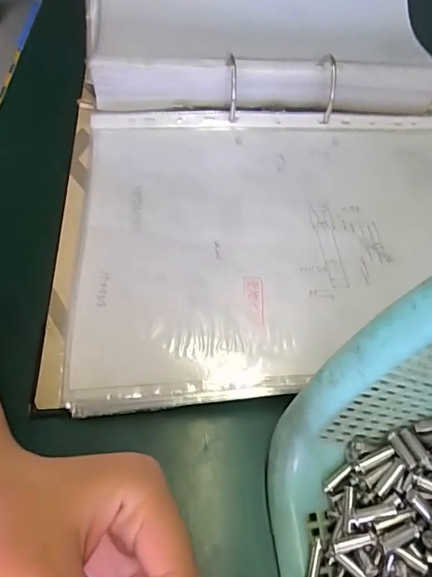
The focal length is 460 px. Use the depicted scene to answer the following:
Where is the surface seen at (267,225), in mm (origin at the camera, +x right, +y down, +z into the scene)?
(37, -45, 318)

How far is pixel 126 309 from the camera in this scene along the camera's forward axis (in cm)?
27.7

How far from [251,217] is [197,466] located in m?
0.164

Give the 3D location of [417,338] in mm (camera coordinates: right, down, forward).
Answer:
(77, 19, 173)

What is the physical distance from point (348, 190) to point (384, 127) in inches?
3.38

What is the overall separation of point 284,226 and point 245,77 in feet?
0.471

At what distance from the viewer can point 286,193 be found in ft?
1.114

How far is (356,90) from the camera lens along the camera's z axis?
15.34 inches

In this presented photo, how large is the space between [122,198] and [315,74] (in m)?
0.196

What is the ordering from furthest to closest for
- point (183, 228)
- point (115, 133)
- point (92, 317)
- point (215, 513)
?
point (115, 133)
point (183, 228)
point (92, 317)
point (215, 513)

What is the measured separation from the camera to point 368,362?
19.0cm

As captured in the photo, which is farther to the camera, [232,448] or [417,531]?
[232,448]

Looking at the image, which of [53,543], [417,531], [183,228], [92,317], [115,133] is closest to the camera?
[53,543]

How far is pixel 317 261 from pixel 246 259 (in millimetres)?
47

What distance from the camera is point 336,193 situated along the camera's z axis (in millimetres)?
339

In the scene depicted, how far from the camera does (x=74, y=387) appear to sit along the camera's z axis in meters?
0.254

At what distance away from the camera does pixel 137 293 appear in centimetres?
28.4

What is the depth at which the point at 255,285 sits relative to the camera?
0.288 metres

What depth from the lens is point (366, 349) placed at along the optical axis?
7.39 inches

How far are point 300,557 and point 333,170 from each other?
262 mm

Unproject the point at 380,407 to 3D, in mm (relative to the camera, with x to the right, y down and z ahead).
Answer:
(77, 55, 215)

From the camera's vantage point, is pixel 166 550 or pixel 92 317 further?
pixel 92 317

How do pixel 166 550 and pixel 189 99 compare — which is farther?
pixel 189 99
